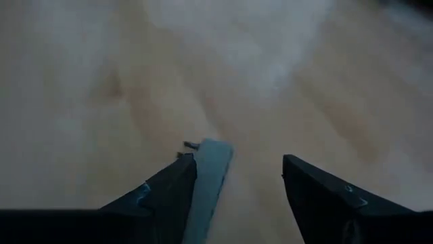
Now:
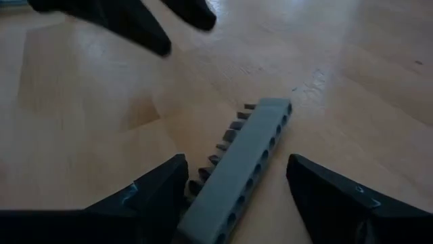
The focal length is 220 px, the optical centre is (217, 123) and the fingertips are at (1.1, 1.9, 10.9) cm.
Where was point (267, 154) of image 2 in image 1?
[232, 154]
